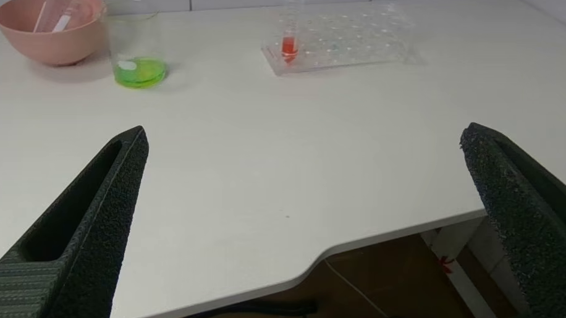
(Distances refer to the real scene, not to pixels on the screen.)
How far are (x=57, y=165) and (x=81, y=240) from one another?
442 millimetres

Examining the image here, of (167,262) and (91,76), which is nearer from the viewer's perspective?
(167,262)

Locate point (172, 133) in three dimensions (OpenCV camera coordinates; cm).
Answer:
(-14.5, -3.3, 51.7)

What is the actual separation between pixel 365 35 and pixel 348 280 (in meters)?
0.752

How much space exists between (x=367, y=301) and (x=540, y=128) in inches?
29.12

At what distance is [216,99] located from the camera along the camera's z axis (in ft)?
1.894

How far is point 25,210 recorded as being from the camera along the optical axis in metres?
0.414

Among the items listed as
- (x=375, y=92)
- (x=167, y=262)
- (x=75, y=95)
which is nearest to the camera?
(x=167, y=262)

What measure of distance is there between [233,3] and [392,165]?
1.599ft

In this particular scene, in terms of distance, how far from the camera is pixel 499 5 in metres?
0.921

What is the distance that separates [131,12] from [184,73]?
0.752 ft

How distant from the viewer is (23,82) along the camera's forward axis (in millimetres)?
560

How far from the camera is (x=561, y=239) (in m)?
0.080

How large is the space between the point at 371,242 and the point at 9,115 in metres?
0.484

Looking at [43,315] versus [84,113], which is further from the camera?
[84,113]

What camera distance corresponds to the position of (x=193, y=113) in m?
0.550

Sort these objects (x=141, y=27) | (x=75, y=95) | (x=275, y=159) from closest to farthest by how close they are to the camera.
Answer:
(x=275, y=159)
(x=75, y=95)
(x=141, y=27)

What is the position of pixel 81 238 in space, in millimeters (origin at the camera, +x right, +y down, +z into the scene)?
(-41, 16, 81)

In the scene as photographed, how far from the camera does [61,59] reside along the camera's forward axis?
0.577m

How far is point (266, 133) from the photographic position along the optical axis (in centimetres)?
53.5

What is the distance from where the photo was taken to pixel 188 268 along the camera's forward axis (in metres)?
0.385

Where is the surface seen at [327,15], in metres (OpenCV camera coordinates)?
(0.088, -0.288, 0.794)
